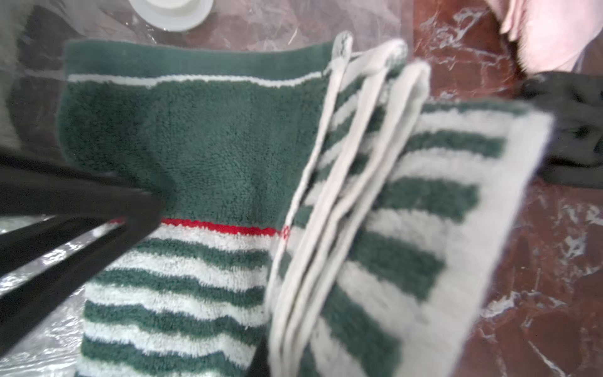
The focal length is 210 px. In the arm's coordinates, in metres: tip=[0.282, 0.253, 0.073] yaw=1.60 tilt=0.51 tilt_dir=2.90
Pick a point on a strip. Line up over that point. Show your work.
Strip: pixel (155, 301)
Where the gripper would land: (296, 310)
Gap right in the image ≈ -0.070 m
Gap up in the image ≈ -0.004 m
Image right, in the arm's axes = (cos(yaw), sin(yaw)) = (cos(1.60), sin(1.60)) = (-0.029, 1.000)
Image up, in the arm's axes = (-sin(yaw), cos(yaw)) = (-1.000, -0.029)
Move = gap right · image right + gap up · image up = -0.070 · (-0.029, 1.000) + (-0.004) · (-1.000, -0.029) = (0.006, -0.070) m
New position = tip + move = (0.282, 0.253) + (0.006, -0.070) = (0.288, 0.183) m
Length of the move = √(0.006² + (-0.070)²) = 0.070 m
Lined up before the move (within 0.02 m)? 0.070 ≥ 0.02, so no
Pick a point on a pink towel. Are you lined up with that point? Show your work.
Pink towel: pixel (543, 22)
Where the gripper would land: (296, 310)
Gap right in the image ≈ 0.204 m
Gap up in the image ≈ 0.178 m
Image right, in the arm's axes = (cos(yaw), sin(yaw)) = (cos(1.60), sin(1.60)) = (-0.029, 1.000)
Image up, in the arm's axes = (-sin(yaw), cos(yaw)) = (-1.000, -0.029)
Move = gap right · image right + gap up · image up = 0.204 · (-0.029, 1.000) + 0.178 · (-1.000, -0.029) = (-0.184, 0.199) m
New position = tip + move = (0.282, 0.253) + (-0.184, 0.199) = (0.098, 0.452) m
Length of the move = √((-0.184)² + 0.199²) = 0.271 m
Lined up (within 0.02 m)? 0.271 ≥ 0.02, so no
